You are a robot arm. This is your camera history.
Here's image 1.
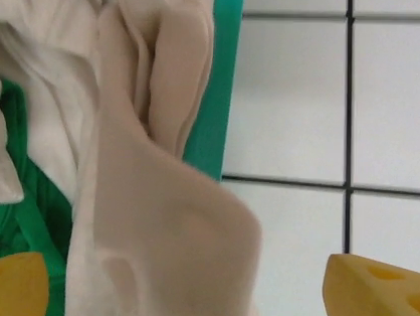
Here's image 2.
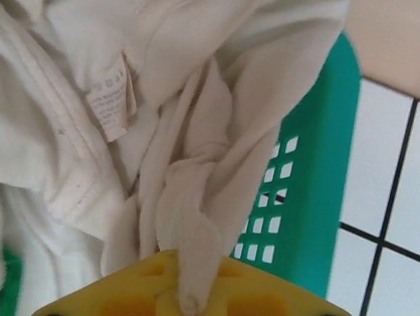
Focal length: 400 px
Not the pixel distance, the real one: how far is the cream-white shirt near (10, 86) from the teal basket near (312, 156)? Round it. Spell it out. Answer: eleven centimetres
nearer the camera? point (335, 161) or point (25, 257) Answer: point (335, 161)
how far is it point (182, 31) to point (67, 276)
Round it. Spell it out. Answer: eleven centimetres
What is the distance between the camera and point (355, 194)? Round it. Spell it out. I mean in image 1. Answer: twenty-two centimetres
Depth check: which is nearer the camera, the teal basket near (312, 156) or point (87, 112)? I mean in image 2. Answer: the teal basket near (312, 156)
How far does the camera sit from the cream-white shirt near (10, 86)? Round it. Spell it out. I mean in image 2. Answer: fifteen centimetres
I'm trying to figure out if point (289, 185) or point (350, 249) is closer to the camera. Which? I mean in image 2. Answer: point (289, 185)
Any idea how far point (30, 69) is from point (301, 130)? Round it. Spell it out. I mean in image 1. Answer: fifteen centimetres
